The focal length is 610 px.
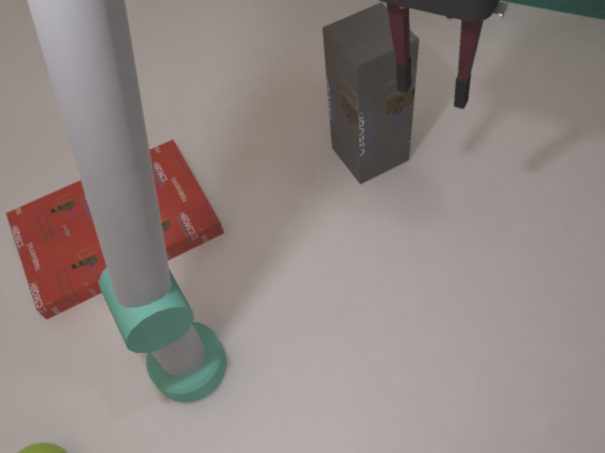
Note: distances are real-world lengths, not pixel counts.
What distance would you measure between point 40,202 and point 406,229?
0.435 m

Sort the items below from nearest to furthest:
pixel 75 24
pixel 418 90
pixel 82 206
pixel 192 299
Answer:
pixel 75 24 < pixel 192 299 < pixel 82 206 < pixel 418 90

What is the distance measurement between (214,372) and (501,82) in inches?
20.91

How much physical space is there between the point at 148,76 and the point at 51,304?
0.373 m

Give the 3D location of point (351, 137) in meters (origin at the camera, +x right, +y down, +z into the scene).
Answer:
(0.055, -0.101, 0.687)

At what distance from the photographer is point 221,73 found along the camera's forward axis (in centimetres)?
86.7

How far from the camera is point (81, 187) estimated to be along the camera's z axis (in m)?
0.740

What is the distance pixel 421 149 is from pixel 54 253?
450mm

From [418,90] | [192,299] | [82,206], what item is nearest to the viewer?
[192,299]

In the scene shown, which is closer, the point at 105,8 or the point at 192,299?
the point at 105,8

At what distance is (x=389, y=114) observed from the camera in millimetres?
660

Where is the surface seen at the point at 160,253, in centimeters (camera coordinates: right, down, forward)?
(-10.1, 1.9, 43.7)

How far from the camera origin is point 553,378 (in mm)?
584

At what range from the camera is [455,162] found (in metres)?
0.740

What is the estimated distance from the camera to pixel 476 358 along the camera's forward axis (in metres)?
0.603

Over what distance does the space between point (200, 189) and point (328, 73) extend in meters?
0.202

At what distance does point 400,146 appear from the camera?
0.716 m

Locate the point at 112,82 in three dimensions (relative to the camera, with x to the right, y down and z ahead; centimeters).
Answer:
(-9.6, -7.3, 31.0)

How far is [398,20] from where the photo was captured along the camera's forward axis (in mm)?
443

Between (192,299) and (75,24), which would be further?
(192,299)

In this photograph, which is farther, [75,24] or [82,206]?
[82,206]

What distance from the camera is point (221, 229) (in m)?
0.706

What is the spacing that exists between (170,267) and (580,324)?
44.3 centimetres
